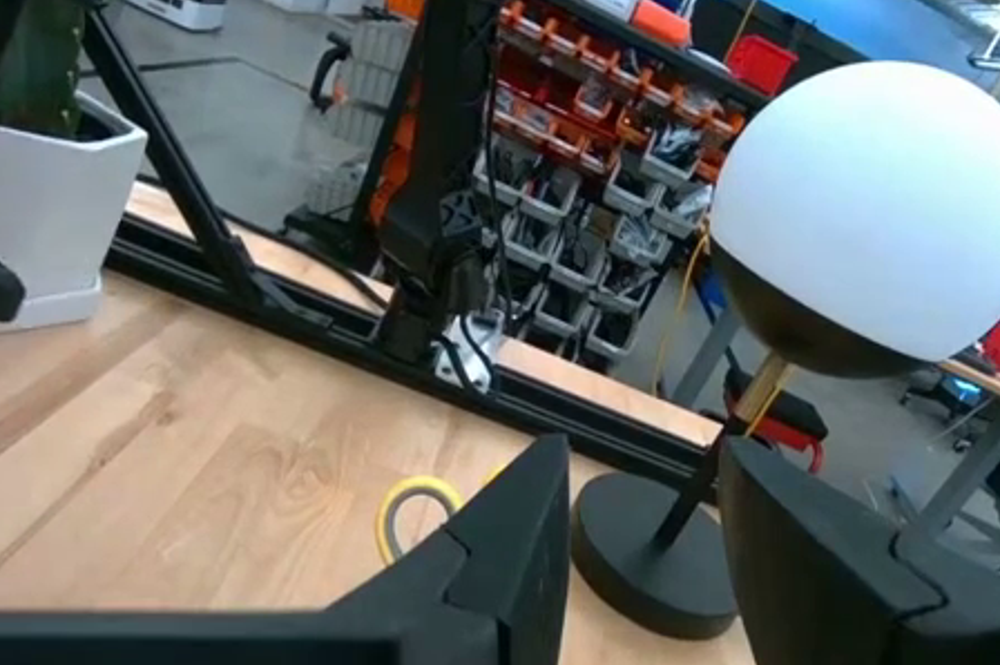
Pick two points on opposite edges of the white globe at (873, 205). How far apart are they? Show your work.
Physical size ≈ 18.3 cm
Edge pixels: (821, 75), (935, 361)
Size in pixels = sqrt((935 - 821)^2 + (361 - 75)^2) = 308 px
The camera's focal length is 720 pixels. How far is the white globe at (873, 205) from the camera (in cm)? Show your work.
Distance = focal length * physical size / size in pixels = 720 * 18.3 / 308 = 42.8 cm
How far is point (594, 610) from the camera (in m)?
0.495
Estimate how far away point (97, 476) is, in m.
0.412
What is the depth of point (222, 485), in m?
0.449
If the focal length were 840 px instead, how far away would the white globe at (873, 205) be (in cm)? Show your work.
Distance = focal length * physical size / size in pixels = 840 * 18.3 / 308 = 49.9 cm
